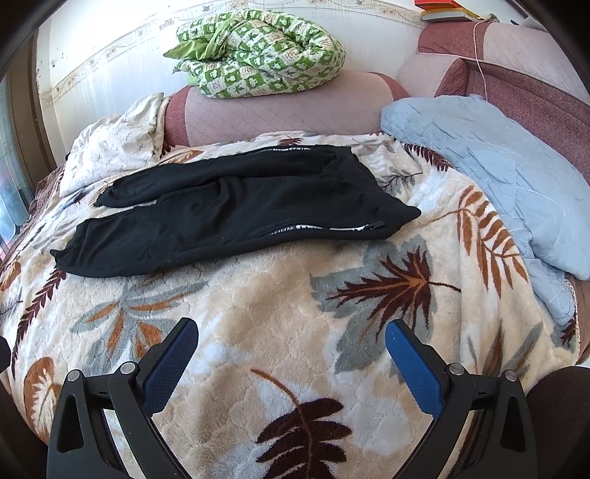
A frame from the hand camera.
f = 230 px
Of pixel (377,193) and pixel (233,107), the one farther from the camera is pixel (233,107).
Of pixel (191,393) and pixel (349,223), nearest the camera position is pixel (191,393).
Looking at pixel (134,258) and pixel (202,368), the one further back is pixel (134,258).
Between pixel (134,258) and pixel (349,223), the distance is 0.239 m.
